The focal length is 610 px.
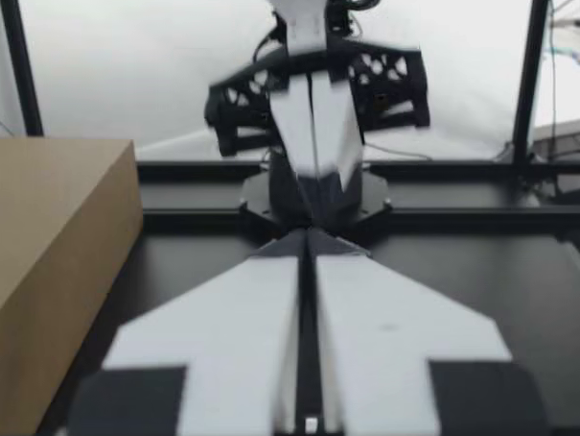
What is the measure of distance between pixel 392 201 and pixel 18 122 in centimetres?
54.7

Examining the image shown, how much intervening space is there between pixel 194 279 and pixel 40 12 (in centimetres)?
46.5

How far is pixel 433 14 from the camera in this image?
913 mm

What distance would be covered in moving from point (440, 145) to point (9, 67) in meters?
0.662

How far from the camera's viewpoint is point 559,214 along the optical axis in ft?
2.516

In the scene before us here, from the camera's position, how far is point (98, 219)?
2.069 ft

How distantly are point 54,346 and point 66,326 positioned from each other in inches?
1.13

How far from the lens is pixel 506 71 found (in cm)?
91.7

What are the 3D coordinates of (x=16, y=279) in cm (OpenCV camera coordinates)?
(-20.6, 4.7, 47.0)

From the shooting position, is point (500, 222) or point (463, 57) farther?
point (463, 57)

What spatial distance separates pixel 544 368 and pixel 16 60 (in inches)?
30.39

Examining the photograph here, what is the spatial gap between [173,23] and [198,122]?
16.9cm

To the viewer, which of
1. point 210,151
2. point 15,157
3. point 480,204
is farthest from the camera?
point 210,151

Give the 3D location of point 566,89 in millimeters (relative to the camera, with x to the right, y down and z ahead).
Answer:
(572, -266, 1243)

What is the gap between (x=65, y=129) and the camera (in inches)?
37.42

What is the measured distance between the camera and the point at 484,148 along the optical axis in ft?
3.226

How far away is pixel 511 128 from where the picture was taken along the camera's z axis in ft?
3.123

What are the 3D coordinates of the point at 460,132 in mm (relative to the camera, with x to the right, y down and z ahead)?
(280, -141, 994)

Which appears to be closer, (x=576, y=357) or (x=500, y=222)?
(x=576, y=357)

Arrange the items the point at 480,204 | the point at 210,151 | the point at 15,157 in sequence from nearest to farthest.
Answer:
1. the point at 15,157
2. the point at 480,204
3. the point at 210,151

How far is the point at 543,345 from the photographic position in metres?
0.570

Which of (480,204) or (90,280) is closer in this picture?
(90,280)

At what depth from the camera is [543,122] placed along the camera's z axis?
3.504 feet
